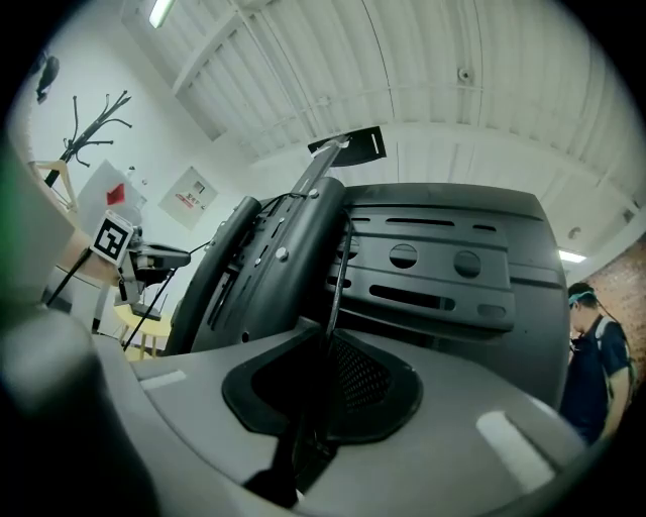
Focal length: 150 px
Query: How far away from the viewer does the surface at (294, 165) sit? Tell me briefly.
Result: About 1.85 m.
Query: How far away from the viewer does the surface at (340, 171) sit? Tell me briefly.
Result: About 1.73 m.
Query: How far away from the viewer does the surface at (426, 338) sit? Tell me briefly.
Result: About 0.16 m.
Query: How far away from the viewer does the surface at (271, 162) sit? Tell me briefly.
Result: About 1.69 m.
Query: How far away from the viewer does the surface at (425, 241) sit? Tell me briefly.
Result: About 0.15 m.
Query: How far away from the viewer does the surface at (449, 344) sit? Tell me briefly.
Result: About 0.14 m.
